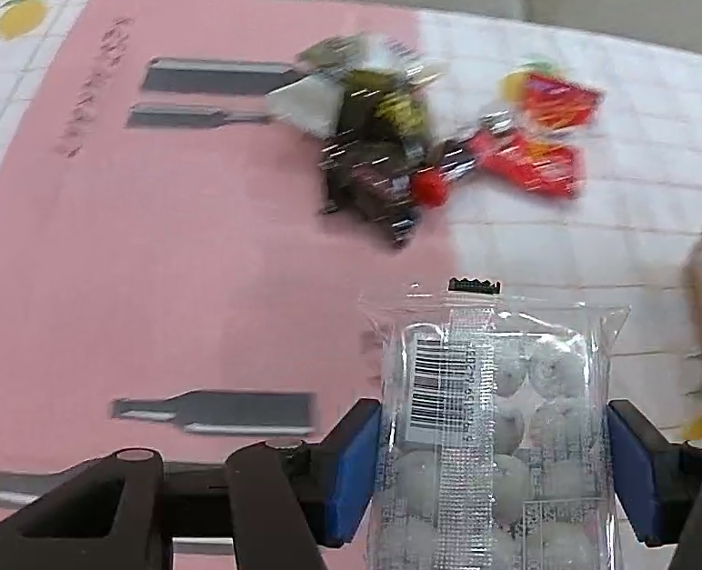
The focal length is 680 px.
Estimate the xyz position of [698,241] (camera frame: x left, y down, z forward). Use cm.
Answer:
(-23.0, -2.8, 40.8)

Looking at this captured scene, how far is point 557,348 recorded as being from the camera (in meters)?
0.14

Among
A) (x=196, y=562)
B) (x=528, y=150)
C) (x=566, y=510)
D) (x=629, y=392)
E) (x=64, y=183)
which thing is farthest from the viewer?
(x=528, y=150)

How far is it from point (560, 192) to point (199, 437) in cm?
26.3

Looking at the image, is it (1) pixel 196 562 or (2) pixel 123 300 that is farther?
(2) pixel 123 300

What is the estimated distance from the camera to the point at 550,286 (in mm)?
372

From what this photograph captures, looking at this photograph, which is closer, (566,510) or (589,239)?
(566,510)

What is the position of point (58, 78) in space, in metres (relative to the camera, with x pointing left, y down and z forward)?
(0.218, -0.143, 0.444)

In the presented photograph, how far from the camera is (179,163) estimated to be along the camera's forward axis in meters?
0.40

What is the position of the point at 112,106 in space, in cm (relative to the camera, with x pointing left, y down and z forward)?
(16.6, -11.6, 42.9)

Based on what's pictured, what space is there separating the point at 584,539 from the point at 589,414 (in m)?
0.03

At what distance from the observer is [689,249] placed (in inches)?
15.84

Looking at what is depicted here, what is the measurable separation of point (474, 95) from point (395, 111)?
12.3 cm

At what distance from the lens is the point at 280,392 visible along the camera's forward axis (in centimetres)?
31.8

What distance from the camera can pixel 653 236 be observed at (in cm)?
40.5

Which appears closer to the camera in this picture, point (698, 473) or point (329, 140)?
point (698, 473)

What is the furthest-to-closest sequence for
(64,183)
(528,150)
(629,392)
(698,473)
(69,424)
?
(528,150)
(64,183)
(629,392)
(69,424)
(698,473)

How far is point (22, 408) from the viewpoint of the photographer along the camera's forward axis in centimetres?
29.6

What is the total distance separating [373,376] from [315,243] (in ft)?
0.29

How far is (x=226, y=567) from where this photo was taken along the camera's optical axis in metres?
0.26

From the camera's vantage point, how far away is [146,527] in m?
0.08

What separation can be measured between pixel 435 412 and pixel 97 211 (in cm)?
29.6

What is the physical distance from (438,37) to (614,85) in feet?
0.50
